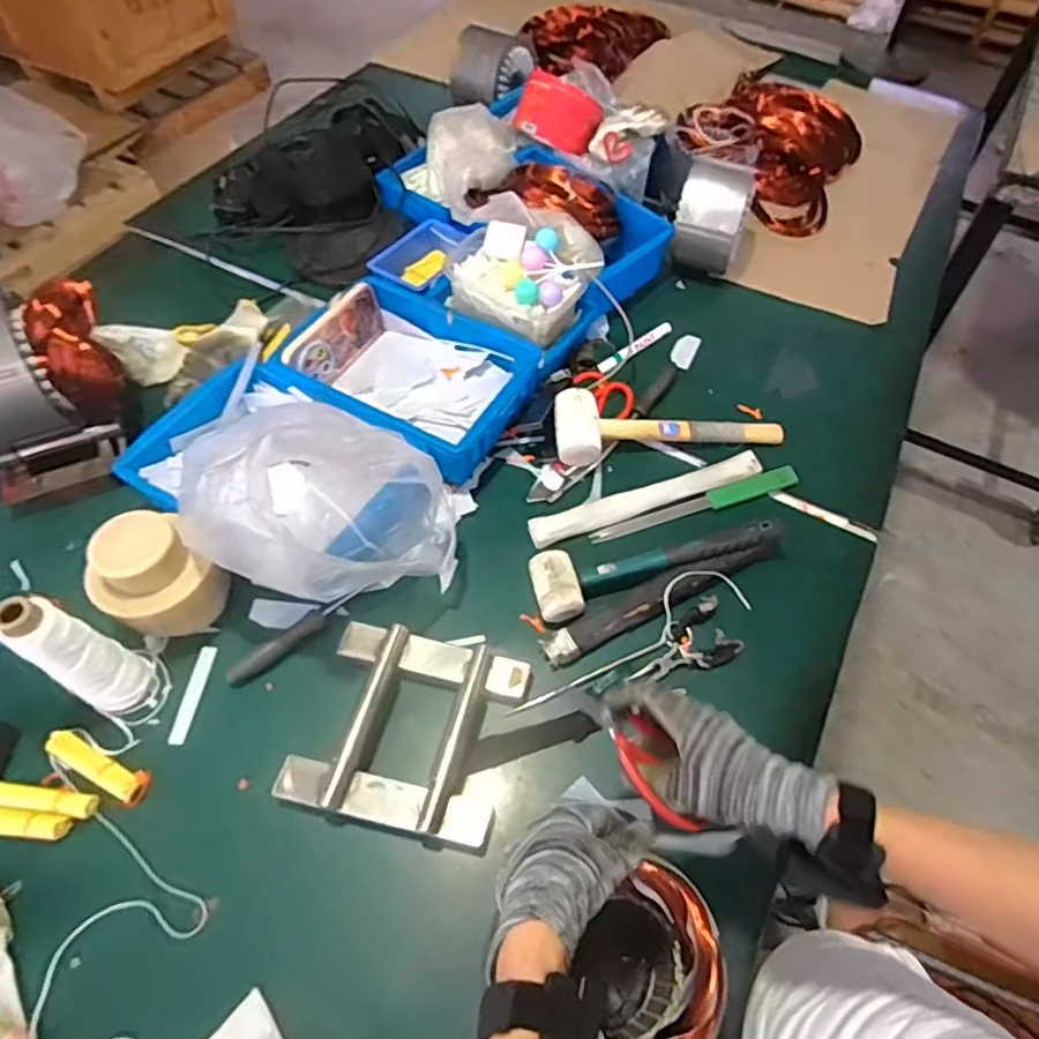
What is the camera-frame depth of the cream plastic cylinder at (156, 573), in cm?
66.6
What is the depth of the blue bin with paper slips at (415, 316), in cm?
85.2
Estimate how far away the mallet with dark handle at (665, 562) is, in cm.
75.6
